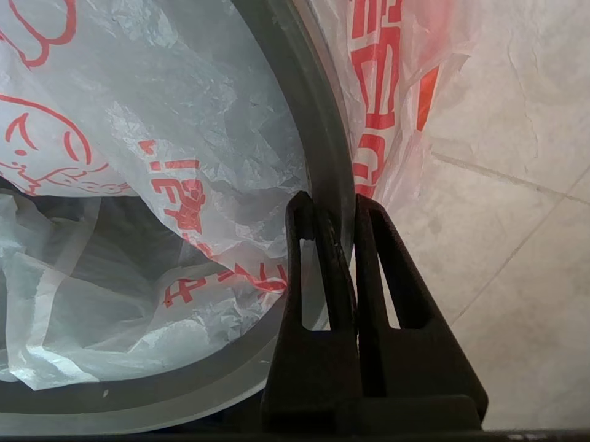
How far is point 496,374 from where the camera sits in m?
0.656

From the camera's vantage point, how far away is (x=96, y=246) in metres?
0.206

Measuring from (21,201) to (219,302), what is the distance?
128 millimetres

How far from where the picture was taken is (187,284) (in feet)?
0.580

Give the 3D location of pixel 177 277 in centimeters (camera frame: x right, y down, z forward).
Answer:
(-5.4, 2.6, 18.4)

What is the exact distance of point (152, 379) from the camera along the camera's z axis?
0.185 m

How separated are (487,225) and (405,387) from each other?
0.444 meters

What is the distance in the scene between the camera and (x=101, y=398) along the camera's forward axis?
0.186 meters

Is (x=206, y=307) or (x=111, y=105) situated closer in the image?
(x=111, y=105)

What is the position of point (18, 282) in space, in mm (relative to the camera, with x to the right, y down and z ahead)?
(-129, 29, 189)

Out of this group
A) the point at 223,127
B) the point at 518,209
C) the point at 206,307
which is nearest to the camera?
the point at 223,127

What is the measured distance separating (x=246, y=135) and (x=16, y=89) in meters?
0.085

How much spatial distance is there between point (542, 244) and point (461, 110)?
224mm

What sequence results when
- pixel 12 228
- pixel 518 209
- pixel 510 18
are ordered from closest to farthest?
pixel 12 228
pixel 510 18
pixel 518 209

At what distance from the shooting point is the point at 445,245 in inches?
19.09

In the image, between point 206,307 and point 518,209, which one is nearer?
point 206,307

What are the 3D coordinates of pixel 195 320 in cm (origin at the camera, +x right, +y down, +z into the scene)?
(-4.2, 4.2, 16.9)

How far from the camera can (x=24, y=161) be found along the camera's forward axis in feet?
0.540

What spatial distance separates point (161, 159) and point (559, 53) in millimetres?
368

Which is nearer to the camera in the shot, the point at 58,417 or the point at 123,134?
the point at 123,134

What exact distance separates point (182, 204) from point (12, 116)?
0.072m

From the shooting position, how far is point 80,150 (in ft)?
0.525

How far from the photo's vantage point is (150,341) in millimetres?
175
